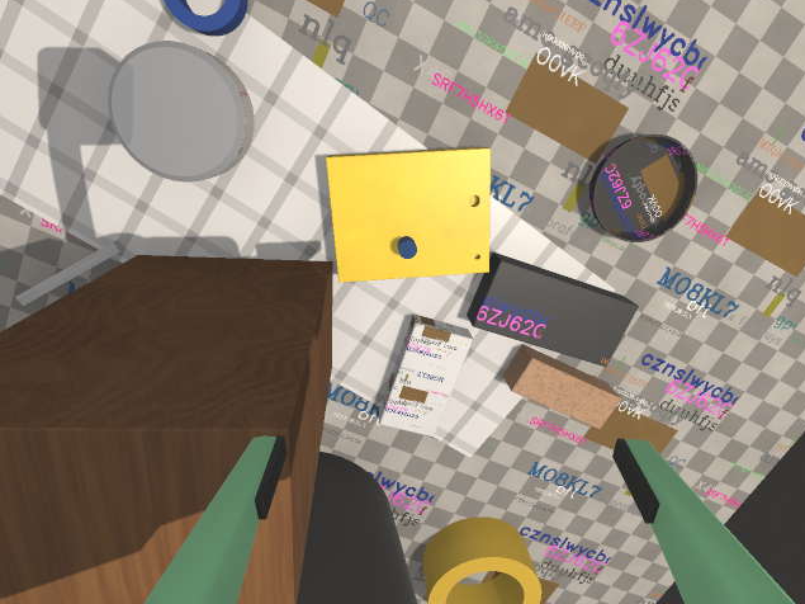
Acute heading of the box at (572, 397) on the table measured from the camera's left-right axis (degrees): 27
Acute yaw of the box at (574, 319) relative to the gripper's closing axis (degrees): 19
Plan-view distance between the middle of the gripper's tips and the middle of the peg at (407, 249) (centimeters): 0.9
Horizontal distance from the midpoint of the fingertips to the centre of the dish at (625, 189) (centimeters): 19.1
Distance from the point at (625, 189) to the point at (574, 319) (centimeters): 10.8
